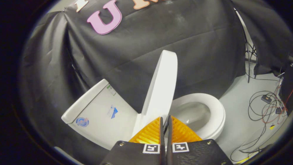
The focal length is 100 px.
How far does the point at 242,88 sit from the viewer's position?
1.259ft

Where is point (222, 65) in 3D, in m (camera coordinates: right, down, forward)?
(0.539, -0.142, 0.530)

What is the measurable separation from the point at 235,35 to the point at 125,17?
0.820 m

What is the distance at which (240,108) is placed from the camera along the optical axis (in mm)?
293

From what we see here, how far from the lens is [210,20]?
0.406m

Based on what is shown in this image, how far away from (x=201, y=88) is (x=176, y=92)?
0.201m

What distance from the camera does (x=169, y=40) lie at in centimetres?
54.8

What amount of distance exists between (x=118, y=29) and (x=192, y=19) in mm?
509

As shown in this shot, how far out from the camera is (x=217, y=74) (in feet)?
1.872

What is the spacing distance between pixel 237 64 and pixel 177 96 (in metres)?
0.589

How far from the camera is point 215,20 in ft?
1.293

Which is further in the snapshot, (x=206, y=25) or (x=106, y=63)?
(x=106, y=63)

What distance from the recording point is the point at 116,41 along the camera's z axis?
613 mm

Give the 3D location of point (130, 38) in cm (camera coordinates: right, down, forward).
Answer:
(-11.7, -33.6, 58.8)

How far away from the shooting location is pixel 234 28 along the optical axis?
0.374m

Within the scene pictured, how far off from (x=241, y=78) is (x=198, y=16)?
2.005 ft

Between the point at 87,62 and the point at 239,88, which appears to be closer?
the point at 239,88

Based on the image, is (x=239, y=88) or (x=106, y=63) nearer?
(x=239, y=88)

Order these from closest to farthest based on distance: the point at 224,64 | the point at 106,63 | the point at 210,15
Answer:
the point at 210,15
the point at 224,64
the point at 106,63

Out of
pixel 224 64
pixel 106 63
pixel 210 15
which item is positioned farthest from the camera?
pixel 106 63

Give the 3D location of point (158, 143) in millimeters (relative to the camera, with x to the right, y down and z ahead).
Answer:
(9, 68, 77)

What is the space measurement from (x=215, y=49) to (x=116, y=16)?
760 mm

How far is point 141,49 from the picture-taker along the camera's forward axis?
610 millimetres
